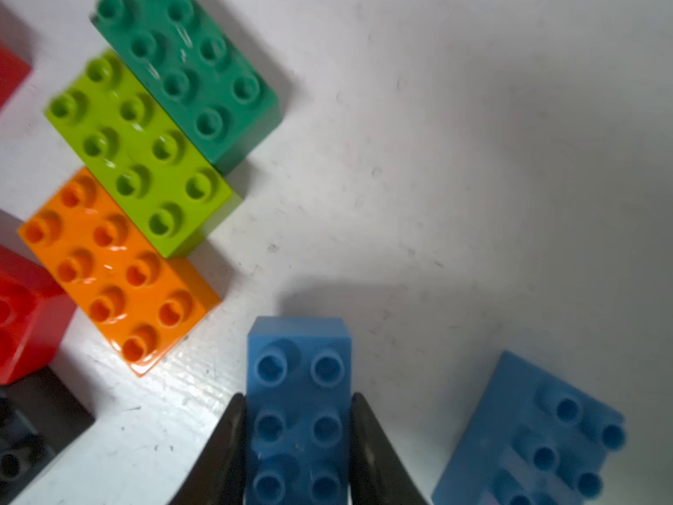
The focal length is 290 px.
Edge to edge, the orange lego brick near x=146, y=297 spans 31 mm.
In the real world, the longest dimension of the orange lego brick near x=146, y=297 is about 63 mm.
